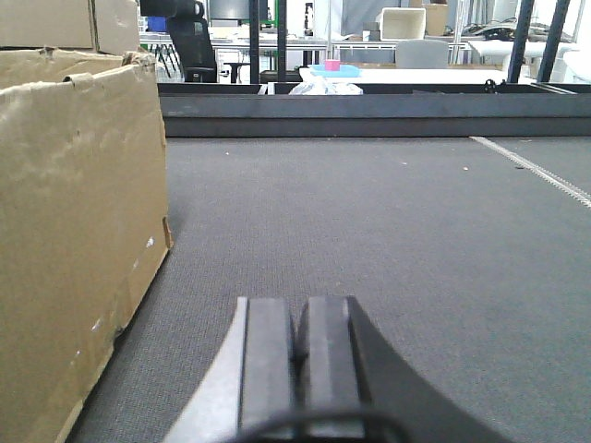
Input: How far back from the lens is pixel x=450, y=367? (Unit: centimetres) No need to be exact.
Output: Roughly 33 cm
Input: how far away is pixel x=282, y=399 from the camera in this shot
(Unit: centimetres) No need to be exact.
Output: Roughly 8 cm
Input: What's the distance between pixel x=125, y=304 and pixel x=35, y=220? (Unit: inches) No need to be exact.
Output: Roughly 6 in
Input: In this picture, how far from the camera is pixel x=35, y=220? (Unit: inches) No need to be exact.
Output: Roughly 9 in
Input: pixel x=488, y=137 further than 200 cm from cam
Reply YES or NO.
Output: NO
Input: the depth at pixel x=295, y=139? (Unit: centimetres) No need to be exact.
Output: Roughly 90 cm
